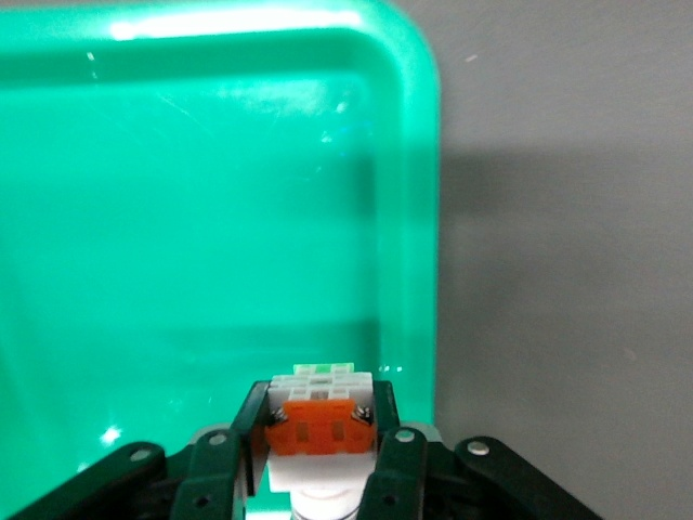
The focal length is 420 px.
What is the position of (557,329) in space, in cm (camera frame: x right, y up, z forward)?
(11.2, -3.5, 22.6)

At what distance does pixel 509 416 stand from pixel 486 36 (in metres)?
0.203

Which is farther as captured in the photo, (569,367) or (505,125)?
(569,367)

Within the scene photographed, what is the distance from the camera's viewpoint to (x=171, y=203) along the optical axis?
0.681ft

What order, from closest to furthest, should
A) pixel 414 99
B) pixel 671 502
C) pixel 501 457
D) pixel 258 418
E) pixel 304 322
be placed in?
pixel 501 457 < pixel 258 418 < pixel 414 99 < pixel 304 322 < pixel 671 502

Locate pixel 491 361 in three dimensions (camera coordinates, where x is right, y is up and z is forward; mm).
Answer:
(79, -54, 234)

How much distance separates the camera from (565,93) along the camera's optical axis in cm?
18.5

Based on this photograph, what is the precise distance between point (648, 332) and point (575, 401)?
0.181 feet

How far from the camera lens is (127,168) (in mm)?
203

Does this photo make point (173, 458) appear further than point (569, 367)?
No

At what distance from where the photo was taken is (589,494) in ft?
0.871

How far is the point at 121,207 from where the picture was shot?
20.9 cm

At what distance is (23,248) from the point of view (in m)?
0.219

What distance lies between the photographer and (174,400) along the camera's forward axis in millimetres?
249

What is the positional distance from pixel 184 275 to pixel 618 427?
26.4 centimetres

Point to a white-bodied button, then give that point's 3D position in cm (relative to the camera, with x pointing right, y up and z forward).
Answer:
(323, 426), at (-0.9, -5.4, 13.9)

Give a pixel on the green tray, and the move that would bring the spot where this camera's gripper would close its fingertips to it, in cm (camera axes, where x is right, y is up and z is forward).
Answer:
(164, 217), offset (-8.3, 8.6, 4.6)

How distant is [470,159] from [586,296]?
3.80 inches

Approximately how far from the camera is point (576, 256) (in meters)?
0.211
